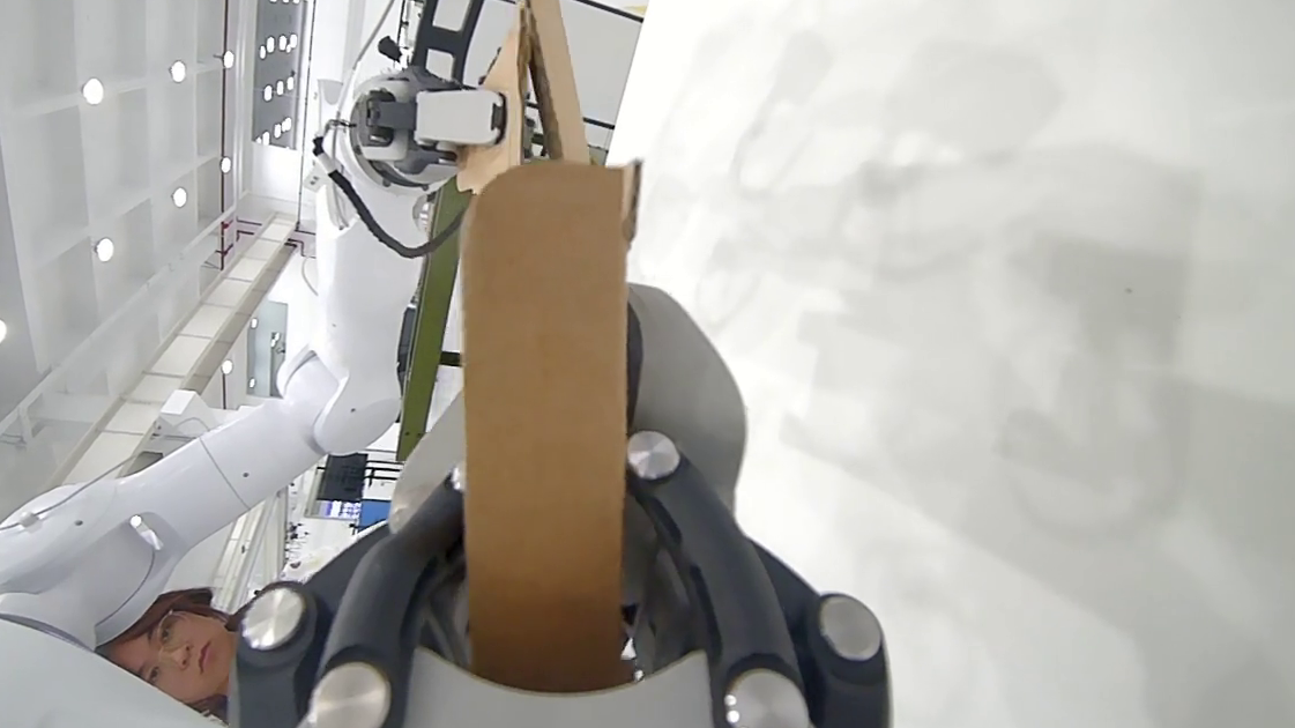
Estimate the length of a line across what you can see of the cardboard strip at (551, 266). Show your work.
Actual span: about 2.3 cm
Edges: (461, 265), (625, 268)
Span in the image = sqrt((625 - 461)^2 + (268 - 265)^2) = 164 px
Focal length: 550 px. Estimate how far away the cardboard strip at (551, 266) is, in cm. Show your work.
Distance from the camera = focal length * actual span / span in the image = 550 * 2.3 / 164 = 7.7 cm
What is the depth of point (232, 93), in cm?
604.8
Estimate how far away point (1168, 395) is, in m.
0.152
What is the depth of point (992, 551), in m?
0.197
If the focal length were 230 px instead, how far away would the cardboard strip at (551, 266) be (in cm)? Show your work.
Distance from the camera = focal length * actual span / span in the image = 230 * 2.3 / 164 = 3.2 cm
